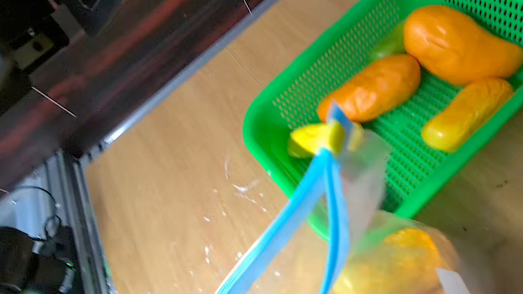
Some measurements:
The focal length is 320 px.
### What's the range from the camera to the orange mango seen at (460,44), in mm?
409

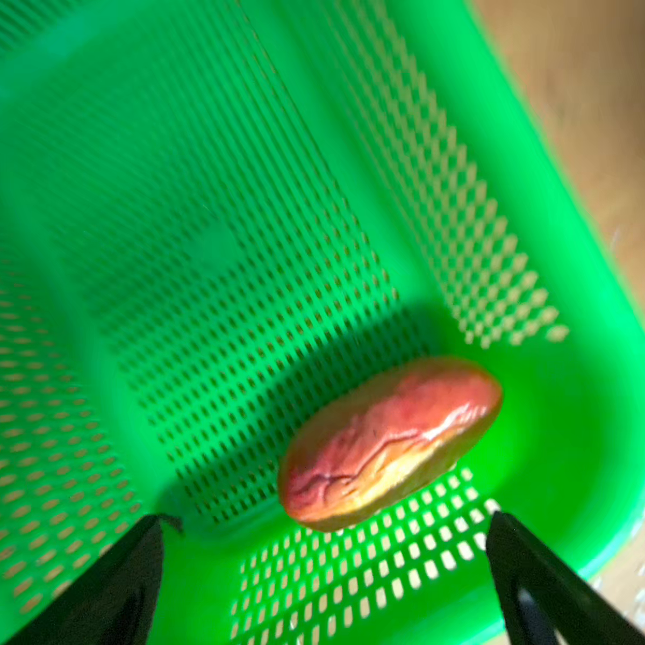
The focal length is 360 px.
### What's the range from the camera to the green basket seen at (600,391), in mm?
124

